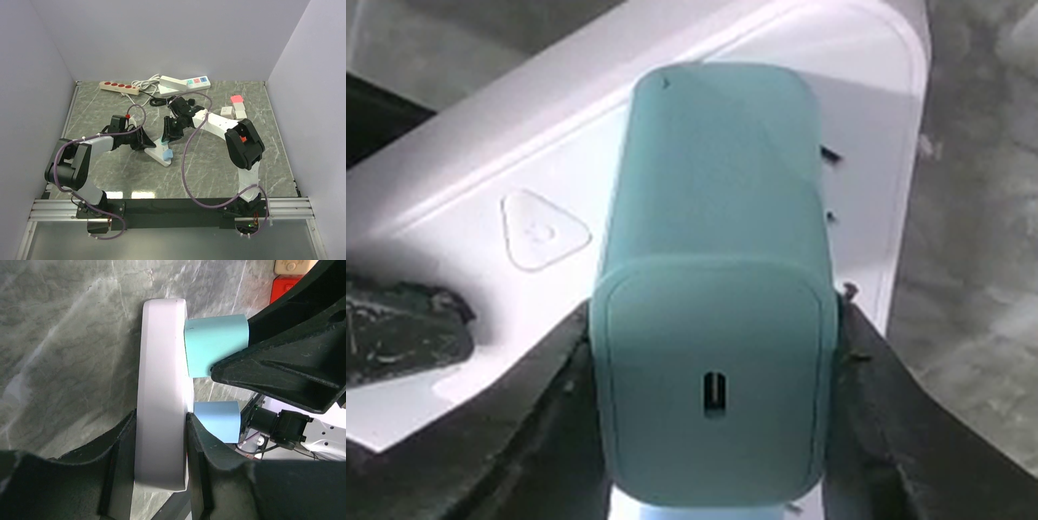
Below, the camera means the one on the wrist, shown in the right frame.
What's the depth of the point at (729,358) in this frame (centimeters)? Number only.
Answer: 12.2
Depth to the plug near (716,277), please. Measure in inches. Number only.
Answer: 4.6
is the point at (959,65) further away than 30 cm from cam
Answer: No
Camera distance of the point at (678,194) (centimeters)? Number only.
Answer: 12.4
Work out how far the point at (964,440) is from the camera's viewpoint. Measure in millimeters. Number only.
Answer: 92
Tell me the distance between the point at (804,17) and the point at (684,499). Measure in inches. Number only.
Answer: 2.5
